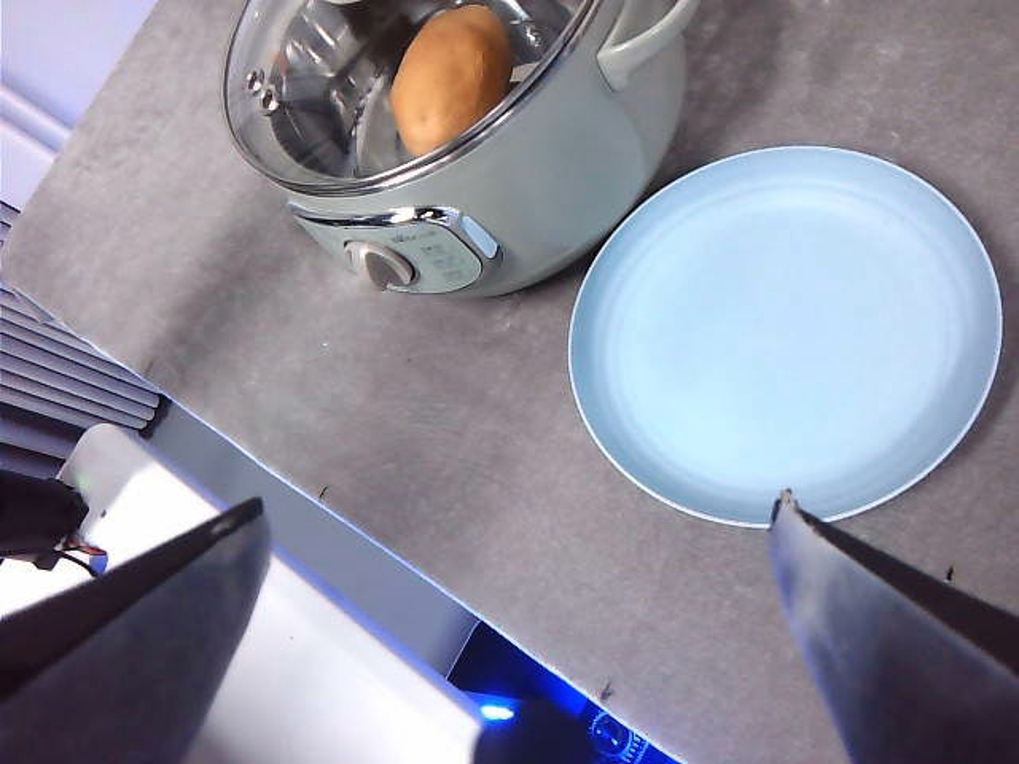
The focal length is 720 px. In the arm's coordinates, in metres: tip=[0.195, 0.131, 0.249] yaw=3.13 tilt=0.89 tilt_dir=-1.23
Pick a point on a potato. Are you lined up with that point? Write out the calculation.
Potato: at (451, 80)
Where the gripper would land if lowered vertically: (717, 643)
Error right in the image ~ -0.097 m
Error up in the image ~ 0.284 m
Image right, in the arm's axes = (cos(yaw), sin(yaw)) = (cos(3.13), sin(3.13)) = (-1.000, 0.012)
Image up, in the arm's axes = (-sin(yaw), cos(yaw)) = (-0.012, -1.000)
Move = error right * image right + error up * image up = -0.097 * (-1.000, 0.012) + 0.284 * (-0.012, -1.000) = (0.094, -0.285) m
Goal = tip + move = (0.195, 0.131) + (0.094, -0.285) = (0.289, -0.154) m
Distance to move = sqrt(0.094**2 + (-0.285)**2) = 0.300 m
Lined up (within 0.02 m)? 0.300 >= 0.02, so no
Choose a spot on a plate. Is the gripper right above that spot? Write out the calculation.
Plate: at (787, 325)
Where the gripper would land if lowered vertically: (717, 643)
Error right in the image ~ 0.053 m
Error up in the image ~ 0.151 m
Image right, in the arm's axes = (cos(yaw), sin(yaw)) = (cos(3.13), sin(3.13)) = (-1.000, 0.012)
Image up, in the arm's axes = (-sin(yaw), cos(yaw)) = (-0.012, -1.000)
Move = error right * image right + error up * image up = 0.053 * (-1.000, 0.012) + 0.151 * (-0.012, -1.000) = (-0.055, -0.150) m
Goal = tip + move = (0.195, 0.131) + (-0.055, -0.150) = (0.140, -0.019) m
Distance to move = sqrt((-0.055)**2 + (-0.150)**2) = 0.160 m
Lined up (within 0.02 m)? 0.160 >= 0.02, so no
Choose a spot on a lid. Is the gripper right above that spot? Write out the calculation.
Lid: at (312, 64)
Where the gripper would land if lowered vertically: (717, 643)
Error right in the image ~ -0.197 m
Error up in the image ~ 0.336 m
Image right, in the arm's axes = (cos(yaw), sin(yaw)) = (cos(3.13), sin(3.13)) = (-1.000, 0.012)
Image up, in the arm's axes = (-sin(yaw), cos(yaw)) = (-0.012, -1.000)
Move = error right * image right + error up * image up = -0.197 * (-1.000, 0.012) + 0.336 * (-0.012, -1.000) = (0.193, -0.338) m
Goal = tip + move = (0.195, 0.131) + (0.193, -0.338) = (0.388, -0.207) m
Distance to move = sqrt(0.193**2 + (-0.338)**2) = 0.389 m
Lined up (within 0.02 m)? 0.389 >= 0.02, so no
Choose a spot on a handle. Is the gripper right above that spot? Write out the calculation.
Handle: at (621, 59)
Where the gripper would land if lowered vertically: (717, 643)
Error right in the image ~ 0.001 m
Error up in the image ~ 0.238 m
Image right, in the arm's axes = (cos(yaw), sin(yaw)) = (cos(3.13), sin(3.13)) = (-1.000, 0.012)
Image up, in the arm's axes = (-sin(yaw), cos(yaw)) = (-0.012, -1.000)
Move = error right * image right + error up * image up = 0.001 * (-1.000, 0.012) + 0.238 * (-0.012, -1.000) = (-0.004, -0.238) m
Goal = tip + move = (0.195, 0.131) + (-0.004, -0.238) = (0.191, -0.107) m
Distance to move = sqrt((-0.004)**2 + (-0.238)**2) = 0.238 m
Lined up (within 0.02 m)? 0.238 >= 0.02, so no
